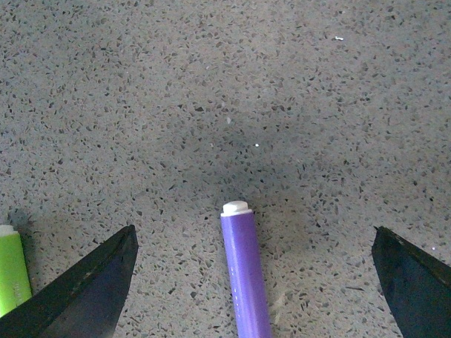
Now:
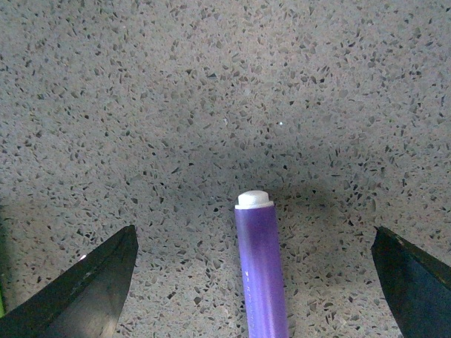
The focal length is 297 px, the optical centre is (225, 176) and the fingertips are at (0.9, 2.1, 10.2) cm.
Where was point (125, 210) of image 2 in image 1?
[132, 221]
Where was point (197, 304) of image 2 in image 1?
[193, 297]
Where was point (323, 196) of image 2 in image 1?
[293, 203]
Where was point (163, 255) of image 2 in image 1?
[164, 257]
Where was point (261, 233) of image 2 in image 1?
[242, 236]
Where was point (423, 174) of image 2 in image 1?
[376, 182]
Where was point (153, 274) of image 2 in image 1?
[156, 274]
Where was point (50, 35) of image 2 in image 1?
[68, 81]
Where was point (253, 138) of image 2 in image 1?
[234, 158]
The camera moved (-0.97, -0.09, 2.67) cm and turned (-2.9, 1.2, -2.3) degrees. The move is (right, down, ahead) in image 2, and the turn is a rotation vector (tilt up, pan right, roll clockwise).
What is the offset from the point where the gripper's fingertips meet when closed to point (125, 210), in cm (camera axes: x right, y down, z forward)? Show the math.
Match in image 1: (132, 221)
Lens distortion: small
Corrected for the turn = (132, 221) rotated by (2.9, -1.2, 2.3) degrees = (124, 202)
Shift in y = 202 - 210 = -8 px, too small to triangulate
Estimated depth ≈ 12.5 cm
Right of the camera = (x - centre x) * depth / focal length = (125 - 225) * 12.5 / 297 = -4.2 cm
Down from the camera = (y - centre y) * depth / focal length = (210 - 176) * 12.5 / 297 = 1.4 cm
From the fingertips = (right, down, depth) - fingertips = (-4.2, 1.4, 12.5) - (0.9, 2.1, 10.2) = (-5.1, -0.7, 2.3) cm
Between the fingers? no
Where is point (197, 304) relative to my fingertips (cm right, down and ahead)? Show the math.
Match in image 1: (193, 297)
Lens distortion: small
Corrected for the turn = (193, 297) rotated by (2.9, -1.2, 2.3) degrees = (183, 279)
Shift in y = 279 - 304 = -25 px
Pixels from centre = 279 - 176 = 103 px
Depth = (focal length * move down - pixels from centre * move ahead) / shift = (297 * (-0.09) - 103 * 2.67) / (-25) = (-26.73 - 275.01) / (-25) = -301.74 / (-25) = 12.1 cm
Right of the camera = (x - centre x) * depth / focal length = (197 - 225) * 12.1 / 297 = -1.1 cm
Down from the camera = (y - centre y) * depth / focal length = (304 - 176) * 12.1 / 297 = 5.2 cm
From the fingertips = (right, down, depth) - fingertips = (-1.1, 5.2, 12.1) - (0.9, 2.1, 10.2) = (-2.0, 3.1, 1.9) cm
Between the fingers? no
